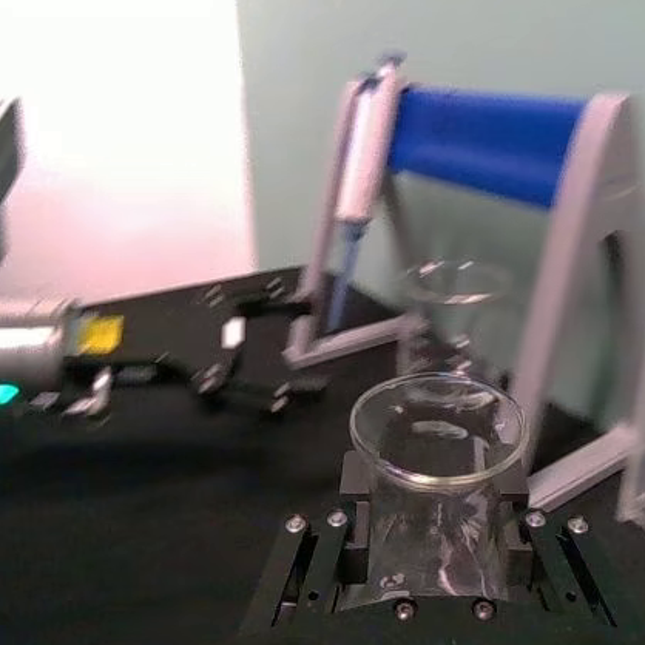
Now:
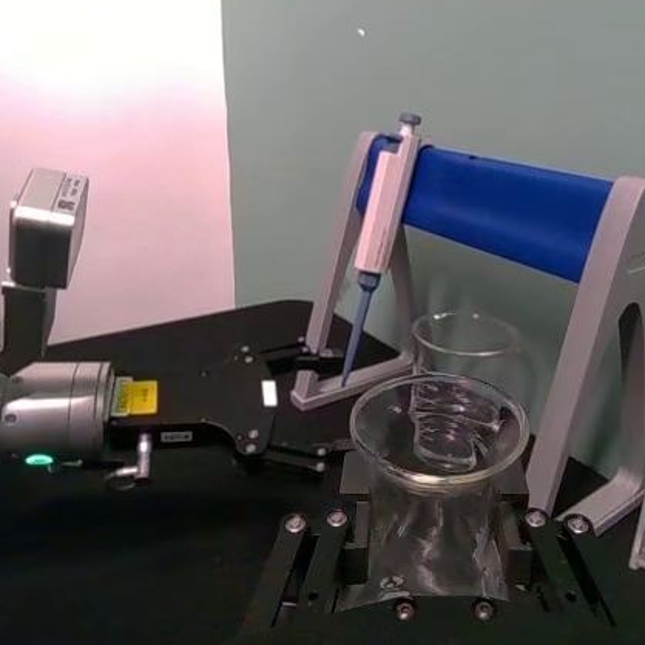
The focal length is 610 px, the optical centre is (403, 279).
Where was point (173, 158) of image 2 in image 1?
[187, 129]
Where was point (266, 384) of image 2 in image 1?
[230, 325]
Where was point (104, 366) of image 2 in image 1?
[66, 300]
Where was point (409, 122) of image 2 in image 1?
[391, 59]
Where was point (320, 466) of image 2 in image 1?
[278, 404]
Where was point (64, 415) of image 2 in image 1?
[17, 346]
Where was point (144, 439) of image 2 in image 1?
[103, 374]
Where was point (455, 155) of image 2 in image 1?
[438, 90]
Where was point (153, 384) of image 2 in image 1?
[118, 321]
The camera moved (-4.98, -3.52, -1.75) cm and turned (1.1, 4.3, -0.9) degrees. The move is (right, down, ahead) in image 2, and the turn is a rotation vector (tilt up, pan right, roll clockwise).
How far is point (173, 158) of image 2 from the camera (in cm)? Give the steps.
Same point in image 1: (187, 129)
Lens distortion: small
Without the rotation = (187, 129) rotated by (-1.1, -4.3, 0.9) degrees = (138, 133)
Shift in x = 138 - 173 = -35 px
Pixels from centre = 138 - 403 = -265 px
Depth = (focal length * move right - pixels from centre * move ahead) / shift = (610 * (-4.98) - (-265) * (-1.75)) / (-35) = (-3037.8 - 463.75) / (-35) = -3501.55 / (-35) = 100.0 cm
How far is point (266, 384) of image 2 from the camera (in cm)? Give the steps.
Same point in image 1: (230, 325)
Lens distortion: small
Without the rotation = (230, 325) rotated by (-1.1, -4.3, 0.9) degrees = (178, 335)
Shift in x = 178 - 266 = -88 px
Pixels from centre = 178 - 403 = -225 px
Depth = (focal length * move right - pixels from centre * move ahead) / shift = (610 * (-4.98) - (-225) * (-1.75)) / (-88) = (-3037.8 - 393.75) / (-88) = -3431.55 / (-88) = 39.0 cm
